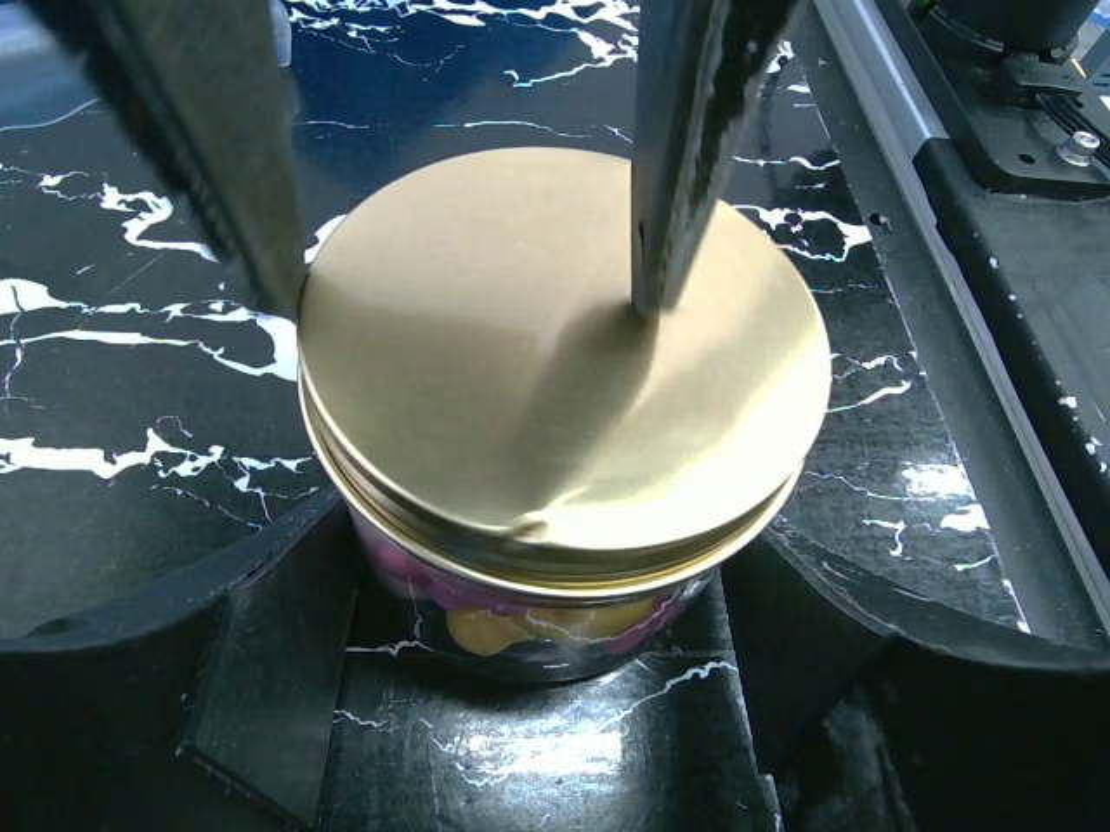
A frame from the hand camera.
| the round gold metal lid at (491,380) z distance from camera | 9.4cm |
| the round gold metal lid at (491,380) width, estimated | 7.8cm |
